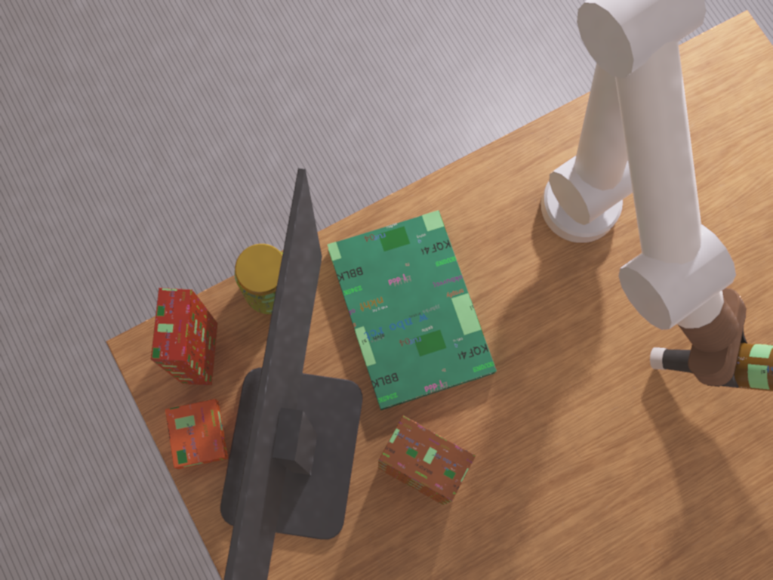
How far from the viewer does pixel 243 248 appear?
6.992 feet

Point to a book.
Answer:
(411, 310)

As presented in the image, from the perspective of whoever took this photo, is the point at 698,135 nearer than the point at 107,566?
Yes

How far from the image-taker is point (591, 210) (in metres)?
1.254

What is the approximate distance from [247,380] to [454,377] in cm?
29.0

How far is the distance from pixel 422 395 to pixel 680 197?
480 mm

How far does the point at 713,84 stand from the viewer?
145.1cm

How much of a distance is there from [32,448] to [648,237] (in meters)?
1.487

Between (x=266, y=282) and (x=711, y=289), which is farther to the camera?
(x=266, y=282)

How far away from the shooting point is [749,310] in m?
1.363

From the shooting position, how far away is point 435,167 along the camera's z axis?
218.6cm

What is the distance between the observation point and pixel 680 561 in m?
1.274

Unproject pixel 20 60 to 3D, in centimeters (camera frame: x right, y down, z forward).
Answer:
(-87.3, -54.8, 224.1)

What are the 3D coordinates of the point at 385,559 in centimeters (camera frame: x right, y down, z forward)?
(-0.2, 36.4, 127.0)

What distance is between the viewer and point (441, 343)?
52.02 inches

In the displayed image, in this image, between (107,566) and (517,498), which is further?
(107,566)

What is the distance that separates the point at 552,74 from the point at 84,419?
4.383 ft

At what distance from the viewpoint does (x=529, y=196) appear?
1402 mm
